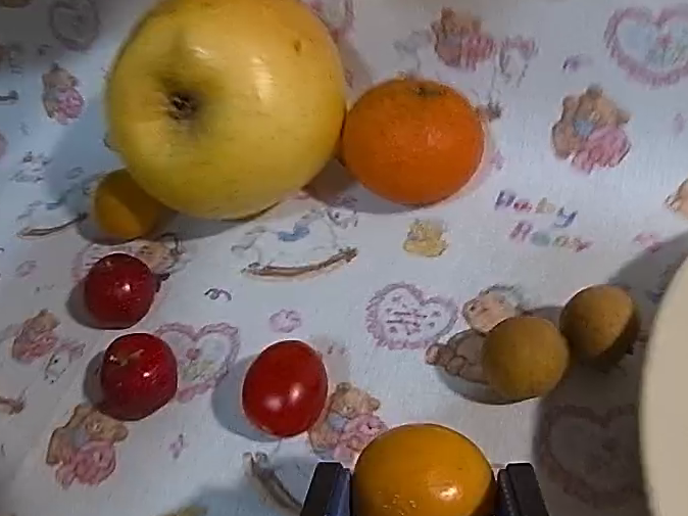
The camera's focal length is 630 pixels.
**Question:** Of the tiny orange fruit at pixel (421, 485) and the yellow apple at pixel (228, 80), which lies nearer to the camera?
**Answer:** the tiny orange fruit

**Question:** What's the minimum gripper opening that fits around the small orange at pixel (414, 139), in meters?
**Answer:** ~0.049 meters

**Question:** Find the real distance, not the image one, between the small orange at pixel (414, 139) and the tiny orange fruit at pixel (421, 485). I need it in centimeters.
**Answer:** ~12.9 centimeters

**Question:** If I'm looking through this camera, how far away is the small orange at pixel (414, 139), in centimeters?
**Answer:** ~20.3 centimeters

